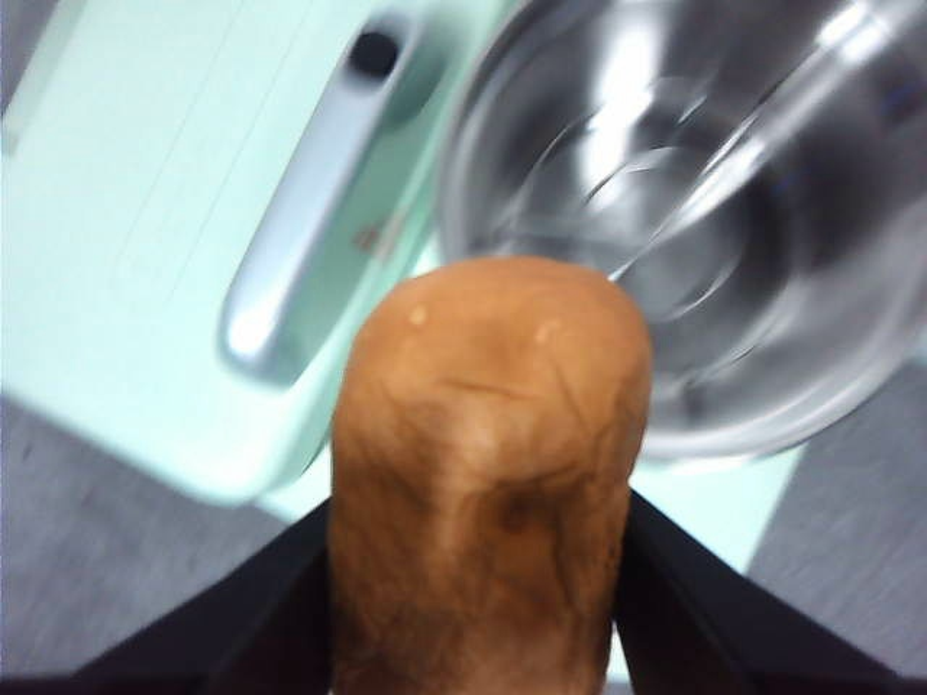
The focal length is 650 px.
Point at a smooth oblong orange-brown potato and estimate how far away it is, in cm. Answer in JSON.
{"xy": [490, 413], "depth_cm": 8.0}
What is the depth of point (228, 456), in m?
0.255
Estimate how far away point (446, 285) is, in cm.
9.0
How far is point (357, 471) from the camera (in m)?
0.088
